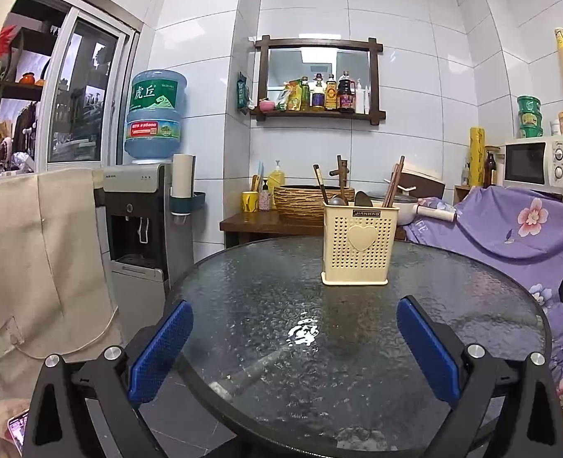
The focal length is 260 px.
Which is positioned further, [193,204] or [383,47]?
[383,47]

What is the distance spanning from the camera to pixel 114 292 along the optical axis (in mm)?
992

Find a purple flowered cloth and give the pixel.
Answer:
[523,232]

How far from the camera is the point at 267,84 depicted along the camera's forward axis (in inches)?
53.48

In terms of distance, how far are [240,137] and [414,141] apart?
1013mm

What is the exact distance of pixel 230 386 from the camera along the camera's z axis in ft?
0.749

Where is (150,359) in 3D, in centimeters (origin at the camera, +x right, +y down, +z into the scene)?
(-4.7, 4.6, 7.4)

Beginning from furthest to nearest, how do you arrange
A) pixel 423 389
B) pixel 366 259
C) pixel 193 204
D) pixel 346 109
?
1. pixel 346 109
2. pixel 193 204
3. pixel 366 259
4. pixel 423 389

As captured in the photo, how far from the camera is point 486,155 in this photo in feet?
3.451

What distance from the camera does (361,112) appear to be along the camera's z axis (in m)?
1.251

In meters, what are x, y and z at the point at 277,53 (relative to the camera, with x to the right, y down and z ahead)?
(-0.041, -1.095, 1.313)

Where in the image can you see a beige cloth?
(27, 257)

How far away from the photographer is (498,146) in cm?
96.9

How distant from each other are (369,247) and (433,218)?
2.234ft

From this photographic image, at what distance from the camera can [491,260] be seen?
701 mm

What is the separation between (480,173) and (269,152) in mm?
1257

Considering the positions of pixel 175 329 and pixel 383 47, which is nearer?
pixel 175 329

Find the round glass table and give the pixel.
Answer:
(255, 303)

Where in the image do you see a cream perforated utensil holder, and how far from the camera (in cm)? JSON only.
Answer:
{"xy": [355, 244], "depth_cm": 45.9}

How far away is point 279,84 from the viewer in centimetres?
136.3

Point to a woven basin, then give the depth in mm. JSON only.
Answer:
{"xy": [300, 196], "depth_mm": 1050}

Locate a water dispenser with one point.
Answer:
(143, 216)

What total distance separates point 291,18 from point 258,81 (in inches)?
21.03
